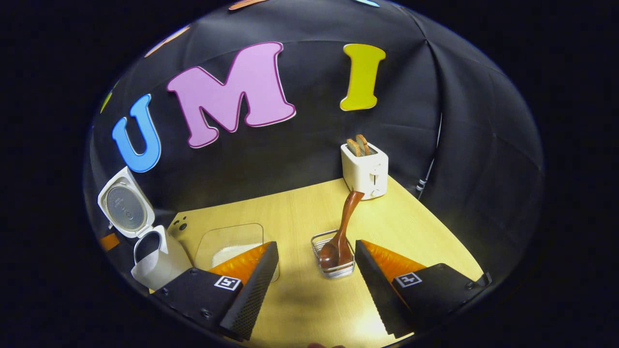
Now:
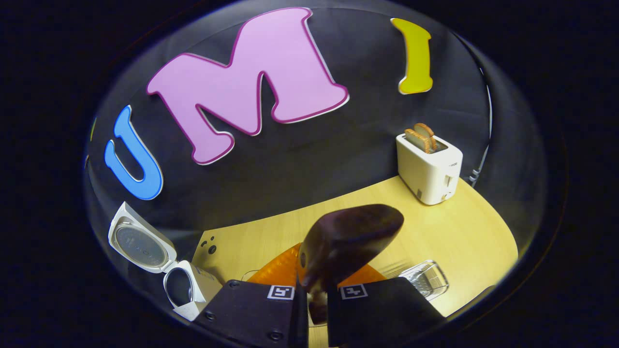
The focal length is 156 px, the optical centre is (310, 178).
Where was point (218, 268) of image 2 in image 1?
[185, 242]
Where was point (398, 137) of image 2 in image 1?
[342, 146]
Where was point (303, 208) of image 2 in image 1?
[262, 197]
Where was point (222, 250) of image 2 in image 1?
[191, 227]
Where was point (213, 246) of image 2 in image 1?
[184, 224]
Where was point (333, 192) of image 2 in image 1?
[286, 185]
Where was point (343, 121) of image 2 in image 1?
[294, 129]
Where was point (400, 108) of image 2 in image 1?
[343, 121]
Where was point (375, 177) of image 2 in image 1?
[322, 177]
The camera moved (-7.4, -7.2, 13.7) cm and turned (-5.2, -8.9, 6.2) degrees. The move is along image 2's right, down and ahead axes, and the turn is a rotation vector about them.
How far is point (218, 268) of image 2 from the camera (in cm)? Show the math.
In image 1: (185, 242)
Lens distortion: too large to triangulate
Depth by eye ≈ 39.2 cm
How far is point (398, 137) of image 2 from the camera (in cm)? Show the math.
In image 1: (342, 146)
Lens distortion: too large to triangulate
Depth by eye ≈ 39.9 cm
